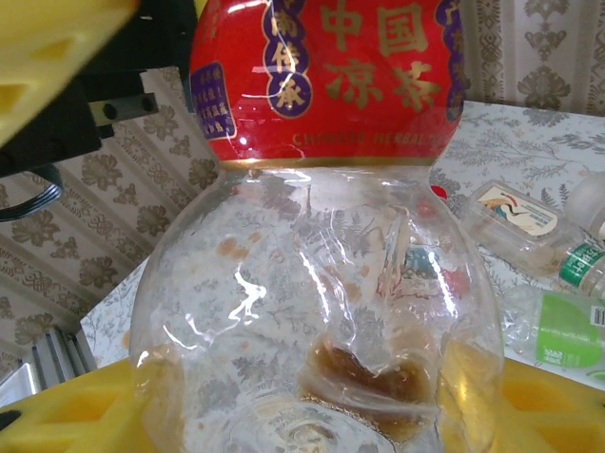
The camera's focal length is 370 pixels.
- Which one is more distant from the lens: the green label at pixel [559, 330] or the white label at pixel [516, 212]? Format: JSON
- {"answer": "white label"}
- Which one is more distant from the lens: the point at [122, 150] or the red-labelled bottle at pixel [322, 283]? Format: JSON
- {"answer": "point at [122, 150]"}
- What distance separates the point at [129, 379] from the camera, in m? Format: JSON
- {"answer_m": 0.073}
